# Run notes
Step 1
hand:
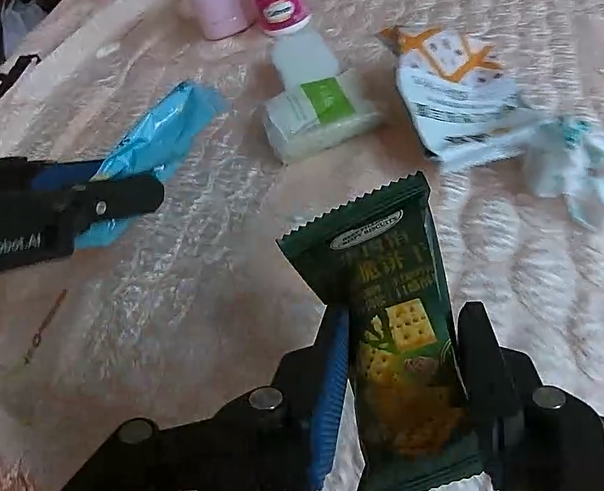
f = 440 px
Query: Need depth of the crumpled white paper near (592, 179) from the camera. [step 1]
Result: 16.7 centimetres
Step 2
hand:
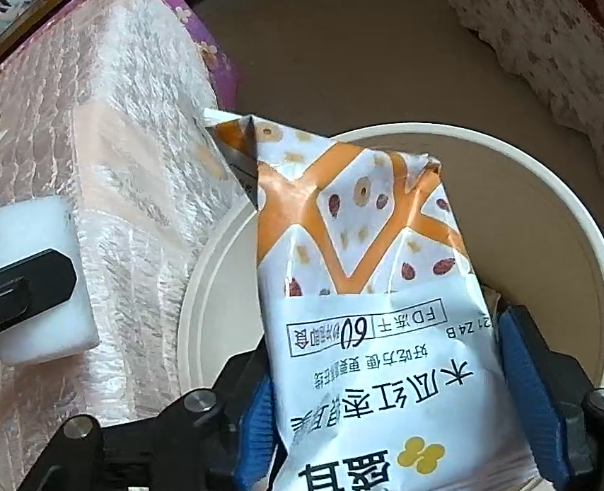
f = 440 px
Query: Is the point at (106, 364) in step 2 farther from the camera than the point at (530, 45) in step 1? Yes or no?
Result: no
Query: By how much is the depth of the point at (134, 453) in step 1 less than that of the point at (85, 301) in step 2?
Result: 8.7 centimetres
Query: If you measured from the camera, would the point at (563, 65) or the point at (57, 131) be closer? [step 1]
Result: the point at (563, 65)
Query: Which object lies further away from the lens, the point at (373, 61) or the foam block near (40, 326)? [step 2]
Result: the point at (373, 61)
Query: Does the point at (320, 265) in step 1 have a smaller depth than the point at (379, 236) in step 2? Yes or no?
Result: no
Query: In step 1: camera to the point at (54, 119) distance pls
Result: 46.1 centimetres
